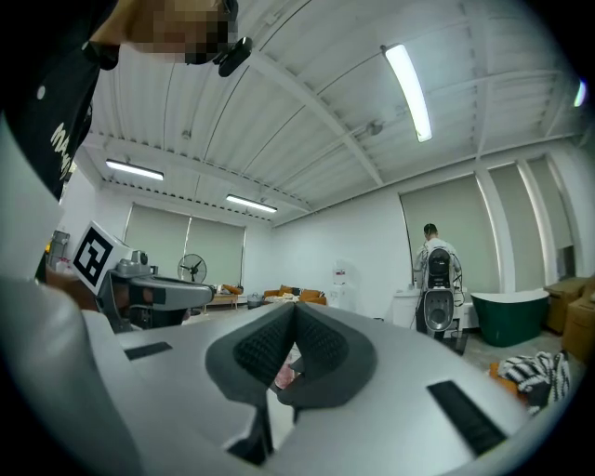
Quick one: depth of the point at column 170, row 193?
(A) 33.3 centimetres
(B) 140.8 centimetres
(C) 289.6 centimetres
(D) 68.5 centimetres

C

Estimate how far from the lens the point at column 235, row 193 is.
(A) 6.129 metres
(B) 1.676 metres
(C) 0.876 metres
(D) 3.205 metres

D

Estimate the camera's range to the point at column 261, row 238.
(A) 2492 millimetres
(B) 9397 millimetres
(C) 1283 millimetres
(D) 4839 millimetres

D

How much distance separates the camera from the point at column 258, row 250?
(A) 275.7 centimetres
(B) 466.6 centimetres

B

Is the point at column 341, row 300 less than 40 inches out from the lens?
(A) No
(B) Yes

A

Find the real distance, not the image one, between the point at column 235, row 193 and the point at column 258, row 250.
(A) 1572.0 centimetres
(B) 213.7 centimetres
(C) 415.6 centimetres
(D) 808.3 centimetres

B

